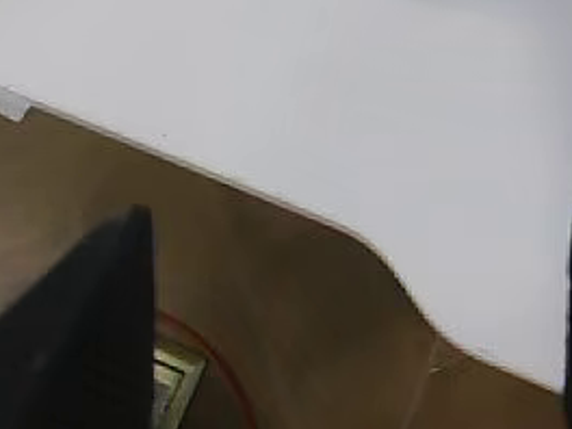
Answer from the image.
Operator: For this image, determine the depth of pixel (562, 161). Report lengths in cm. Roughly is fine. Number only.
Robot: 40
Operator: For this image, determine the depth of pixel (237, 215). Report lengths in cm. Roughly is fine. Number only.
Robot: 121
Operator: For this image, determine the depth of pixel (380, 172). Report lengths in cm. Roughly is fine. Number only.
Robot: 41
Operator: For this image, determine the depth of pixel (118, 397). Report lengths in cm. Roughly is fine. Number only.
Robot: 11
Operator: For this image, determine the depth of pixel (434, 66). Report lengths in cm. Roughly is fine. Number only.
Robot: 41
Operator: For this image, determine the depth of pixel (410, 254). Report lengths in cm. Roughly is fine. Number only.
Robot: 40
